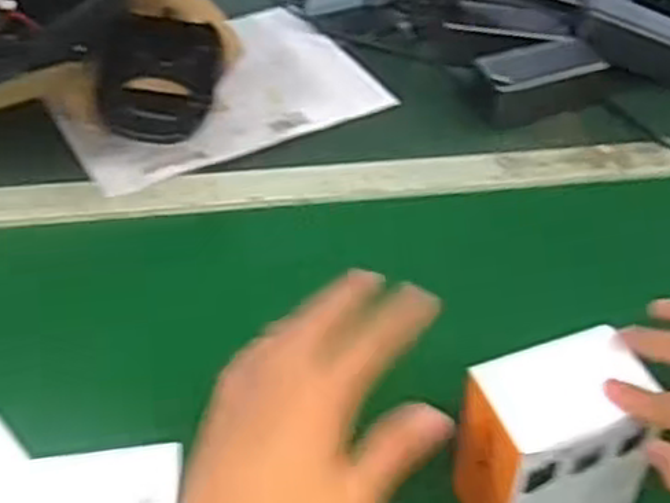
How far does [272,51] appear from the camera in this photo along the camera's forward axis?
3.035 feet

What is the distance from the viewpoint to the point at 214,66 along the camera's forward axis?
2.699ft

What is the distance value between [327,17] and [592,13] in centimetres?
27.7

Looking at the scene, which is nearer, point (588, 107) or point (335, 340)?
point (335, 340)

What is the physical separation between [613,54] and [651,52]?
4.1cm

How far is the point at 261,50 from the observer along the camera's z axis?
3.050ft

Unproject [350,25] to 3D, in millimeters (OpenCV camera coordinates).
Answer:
(17, -239, 965)

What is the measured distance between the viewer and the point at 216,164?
2.720 feet

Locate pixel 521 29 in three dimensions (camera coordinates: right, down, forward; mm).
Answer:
(199, -237, 966)

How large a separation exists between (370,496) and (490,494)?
0.13 meters

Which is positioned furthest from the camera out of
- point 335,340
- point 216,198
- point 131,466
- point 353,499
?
point 216,198

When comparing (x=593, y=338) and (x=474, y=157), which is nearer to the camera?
(x=593, y=338)

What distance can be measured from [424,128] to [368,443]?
469mm

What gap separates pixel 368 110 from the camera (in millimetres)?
888

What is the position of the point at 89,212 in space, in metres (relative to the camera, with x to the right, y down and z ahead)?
(-0.201, -0.034, 0.784)

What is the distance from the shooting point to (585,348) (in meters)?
0.56

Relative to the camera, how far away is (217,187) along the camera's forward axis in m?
0.81

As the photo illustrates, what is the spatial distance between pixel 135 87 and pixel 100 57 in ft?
0.12

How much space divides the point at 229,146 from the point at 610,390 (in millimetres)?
433

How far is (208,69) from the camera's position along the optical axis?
2.700 ft

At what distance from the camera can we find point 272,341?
1.733ft

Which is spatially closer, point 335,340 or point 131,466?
point 335,340

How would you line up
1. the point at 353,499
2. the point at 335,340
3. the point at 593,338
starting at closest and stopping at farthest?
the point at 353,499
the point at 335,340
the point at 593,338
